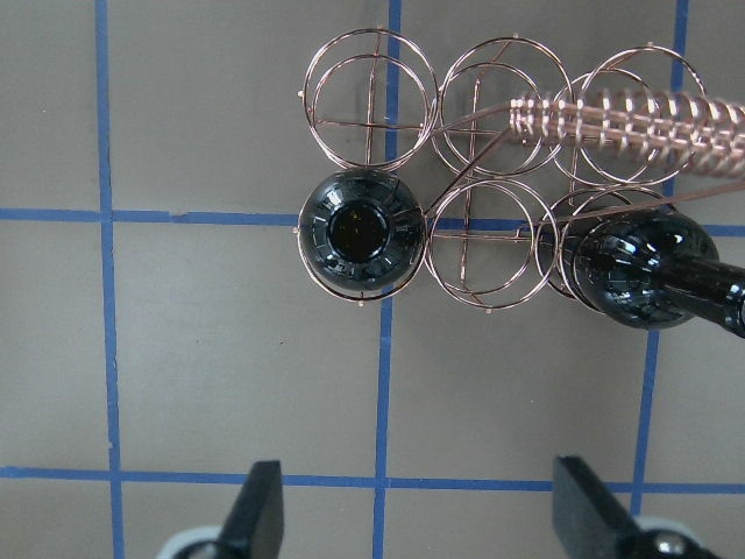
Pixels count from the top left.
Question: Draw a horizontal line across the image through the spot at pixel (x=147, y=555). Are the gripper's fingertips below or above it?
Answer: above

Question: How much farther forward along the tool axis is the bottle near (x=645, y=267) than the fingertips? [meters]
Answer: 0.135 meters

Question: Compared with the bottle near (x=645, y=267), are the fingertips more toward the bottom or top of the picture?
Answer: bottom

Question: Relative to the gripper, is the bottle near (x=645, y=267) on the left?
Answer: no

